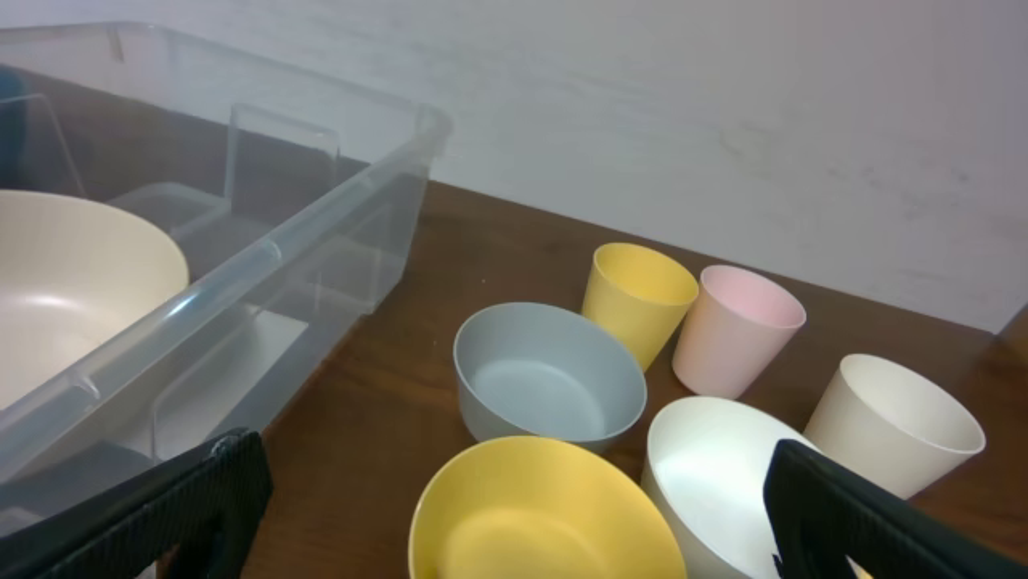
Prompt: Is the yellow cup at (640, 267) too wide for gripper fingers that max out at 28 millimetres? Reply YES or NO.
Response: YES.

Prompt: depth check: moving the yellow bowl at (534, 512) to the yellow cup at (640, 267), does it go closer to the camera or farther from it?
Response: Farther.

Prompt: Which way, left or right, should the grey bowl at (548, 372) be dragged across the image to reach the pink cup at (744, 319)?
Response: Right.

Prompt: Toward the yellow bowl at (534, 512), how far does the pink cup at (744, 319) need to go in each camera direction: left/right, up/down, forward/back? (Unit: millimetres)
Response: 142 millimetres to the left, 96 millimetres down, 71 millimetres back.

Prompt: In camera terms, the target is the yellow cup at (640, 267): what left/right, up/down and forward/back move should the grey bowl at (548, 372) make to get there? (Unit: millimetres)
Response: 71 millimetres to the right, 75 millimetres up, 23 millimetres forward.

